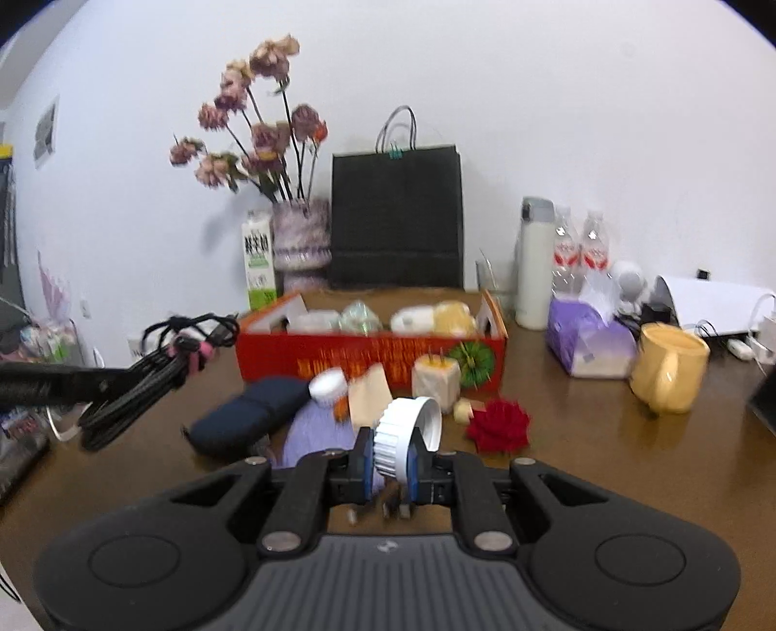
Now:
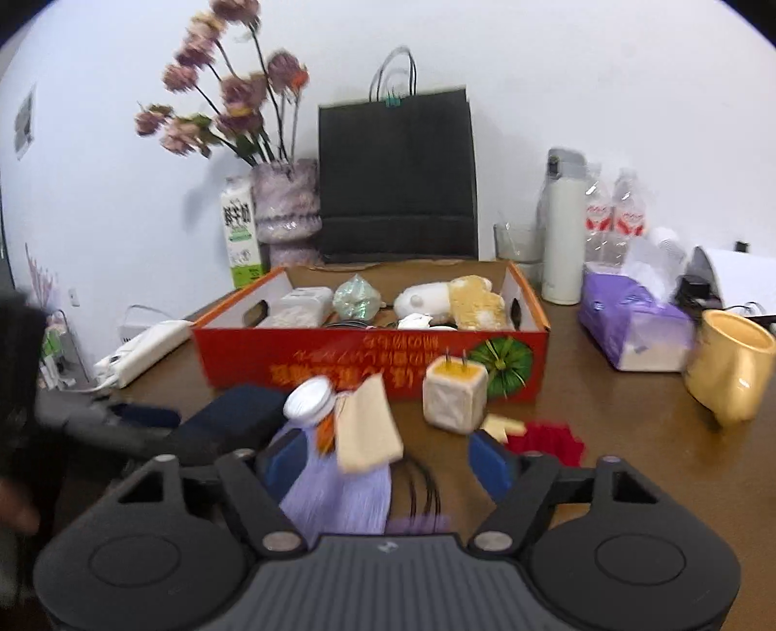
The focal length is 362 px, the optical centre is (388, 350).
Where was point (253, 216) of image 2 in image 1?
[271, 246]
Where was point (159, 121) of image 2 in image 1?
[192, 153]
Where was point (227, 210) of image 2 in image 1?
[247, 239]
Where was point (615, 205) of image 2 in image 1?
[582, 243]
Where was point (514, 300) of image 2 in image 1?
[487, 320]
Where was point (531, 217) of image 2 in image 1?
[509, 254]
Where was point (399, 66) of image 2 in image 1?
[402, 121]
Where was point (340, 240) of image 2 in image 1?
[347, 271]
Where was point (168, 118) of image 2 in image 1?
[199, 152]
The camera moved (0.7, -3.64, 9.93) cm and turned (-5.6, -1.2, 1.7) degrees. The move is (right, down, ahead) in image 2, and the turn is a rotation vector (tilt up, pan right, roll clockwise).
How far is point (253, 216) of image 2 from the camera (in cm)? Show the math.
Match in image 1: (271, 246)
Lens distortion: too large to triangulate
Depth ≈ 61.7 cm
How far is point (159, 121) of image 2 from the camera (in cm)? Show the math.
Match in image 1: (192, 153)
Lens distortion: too large to triangulate
Depth ≈ 47.6 cm
